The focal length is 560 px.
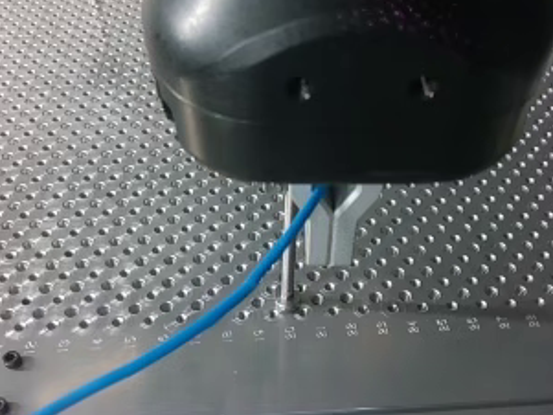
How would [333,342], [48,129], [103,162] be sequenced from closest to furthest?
[333,342] → [103,162] → [48,129]

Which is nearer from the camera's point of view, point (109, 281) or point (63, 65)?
point (109, 281)

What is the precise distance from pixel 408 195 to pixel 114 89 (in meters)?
0.30

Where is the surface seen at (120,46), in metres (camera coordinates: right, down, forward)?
(-0.165, -0.170, 0.602)

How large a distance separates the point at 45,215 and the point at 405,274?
26.9cm

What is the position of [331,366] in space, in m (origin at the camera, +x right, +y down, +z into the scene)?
(0.034, 0.097, 0.337)

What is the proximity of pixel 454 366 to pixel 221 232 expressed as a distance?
7.34 inches

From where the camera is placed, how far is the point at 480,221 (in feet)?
1.40

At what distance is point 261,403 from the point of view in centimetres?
31.9

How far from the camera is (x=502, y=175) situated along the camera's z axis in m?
0.47

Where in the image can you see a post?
(287, 265)

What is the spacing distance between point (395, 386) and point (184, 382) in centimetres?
12.5

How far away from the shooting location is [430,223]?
424mm

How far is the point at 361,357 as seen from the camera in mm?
342

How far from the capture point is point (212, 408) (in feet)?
1.04

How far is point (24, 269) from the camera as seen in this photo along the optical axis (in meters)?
0.39

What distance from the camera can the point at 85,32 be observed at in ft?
2.04

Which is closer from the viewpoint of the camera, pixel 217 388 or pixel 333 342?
pixel 217 388
